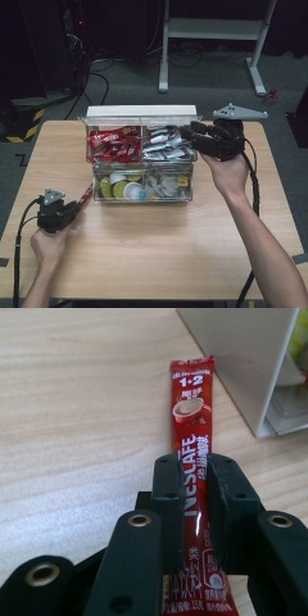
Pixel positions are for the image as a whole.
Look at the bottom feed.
[INFO] which farther the red coffee stick sachet at (191,446) or the spot at (64,338): the spot at (64,338)
[INFO] which farther the spot at (304,347) or the wooden table at (22,436): the wooden table at (22,436)
[INFO] which farther the spot at (172,472) or the spot at (113,343): the spot at (113,343)
[INFO] which farther the spot at (181,560) or the spot at (183,336): the spot at (183,336)
[INFO] point-to-point distance the red coffee stick sachet at (191,446)–the spot at (64,338): 12.5 cm
[INFO] the spot at (164,353) z-depth: 17.9 cm
[INFO] Distance (the wooden table at (22,436), the spot at (304,347)): 13.6 cm
